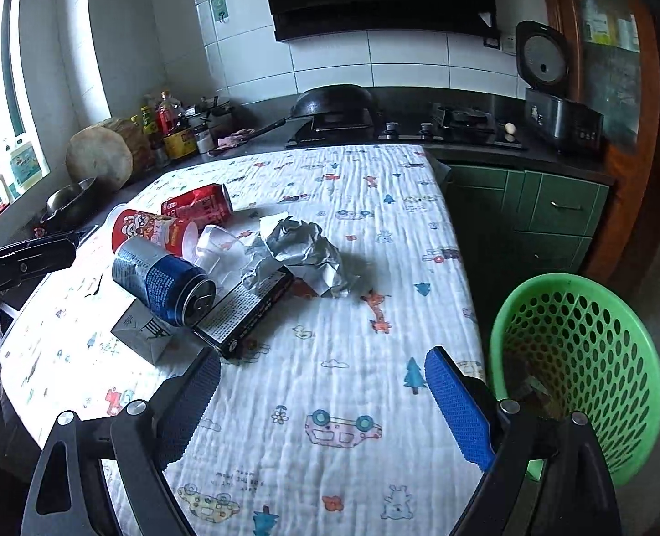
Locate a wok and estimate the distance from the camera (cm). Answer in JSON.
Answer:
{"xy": [335, 101], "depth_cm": 80.3}

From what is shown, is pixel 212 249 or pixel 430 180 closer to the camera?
pixel 212 249

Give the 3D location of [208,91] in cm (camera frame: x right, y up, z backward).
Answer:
(-56.6, 84.6, -105.1)

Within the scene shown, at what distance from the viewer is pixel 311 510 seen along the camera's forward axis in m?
0.129

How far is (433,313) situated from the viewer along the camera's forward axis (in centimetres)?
24.1

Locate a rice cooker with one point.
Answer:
[559, 115]

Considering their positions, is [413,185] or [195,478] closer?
[195,478]

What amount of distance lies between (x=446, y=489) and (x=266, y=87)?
136.1 centimetres

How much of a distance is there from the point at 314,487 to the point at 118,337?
0.655 feet

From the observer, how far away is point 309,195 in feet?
1.478

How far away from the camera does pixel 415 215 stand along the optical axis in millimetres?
369

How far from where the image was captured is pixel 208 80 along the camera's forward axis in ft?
3.325

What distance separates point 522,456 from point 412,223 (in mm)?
333

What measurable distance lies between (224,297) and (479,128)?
0.931 metres

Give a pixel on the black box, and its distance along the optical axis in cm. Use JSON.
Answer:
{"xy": [249, 311], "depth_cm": 24.5}

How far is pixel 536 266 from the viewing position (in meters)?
0.811

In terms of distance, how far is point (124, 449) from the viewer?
0.046 m

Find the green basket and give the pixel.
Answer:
(586, 356)

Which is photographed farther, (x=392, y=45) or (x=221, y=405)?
(x=392, y=45)

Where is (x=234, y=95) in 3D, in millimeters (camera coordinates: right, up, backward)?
(-431, 804, -1066)

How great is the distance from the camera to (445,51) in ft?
2.681
